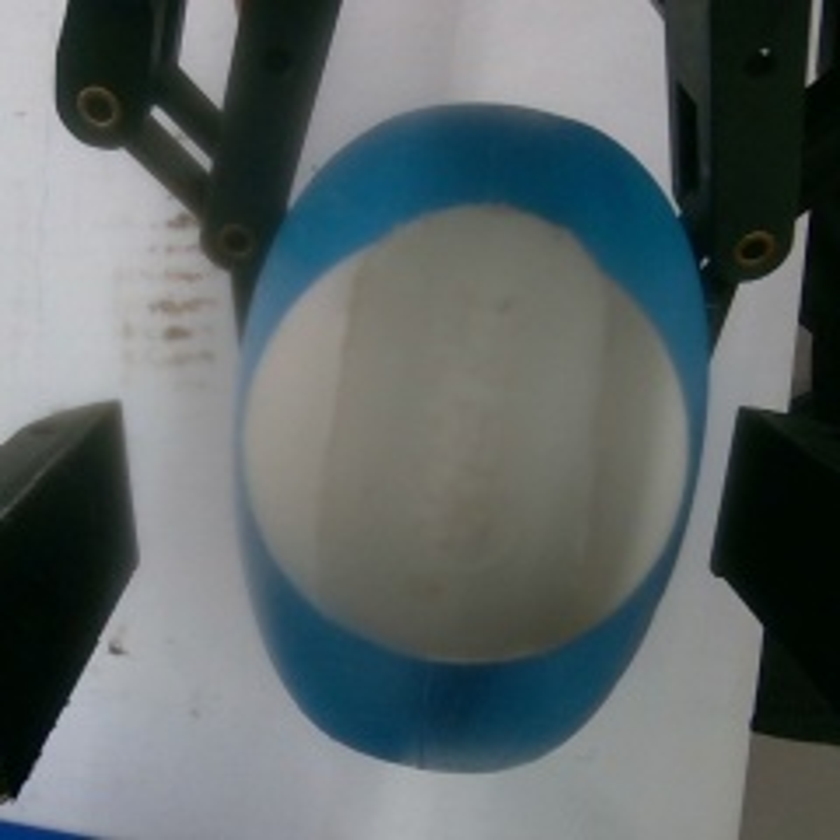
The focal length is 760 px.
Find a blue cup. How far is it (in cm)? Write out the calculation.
Location: (470, 397)
Edge pixels: (239, 437), (701, 437)
Size in the image = 701 - 239 = 462 px
Real size ~ 4.3 cm
Distance = focal length * real size / size in the image = 760 * 4.3 / 462 = 7.1 cm
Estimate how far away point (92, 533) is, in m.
0.09
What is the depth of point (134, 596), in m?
0.32
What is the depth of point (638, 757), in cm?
29.7
